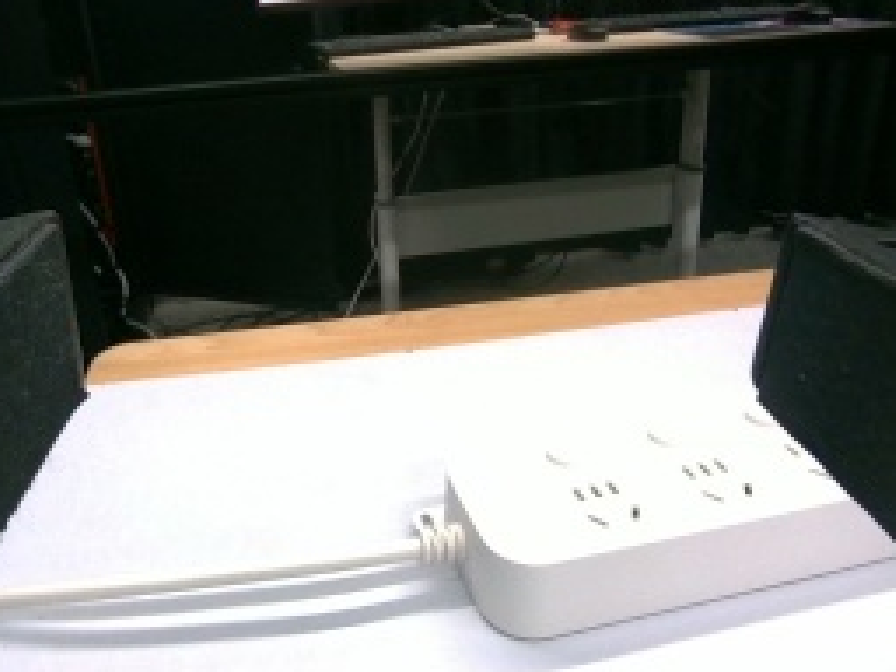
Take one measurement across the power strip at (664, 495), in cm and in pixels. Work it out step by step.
Physical size ≈ 6.5 cm
Edge pixels: (649, 428), (690, 605)
Apparent size = √((690 − 649)² + (605 − 428)²) = 182 px
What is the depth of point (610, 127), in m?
2.22
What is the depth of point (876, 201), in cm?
240.2
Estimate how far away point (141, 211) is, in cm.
206.3
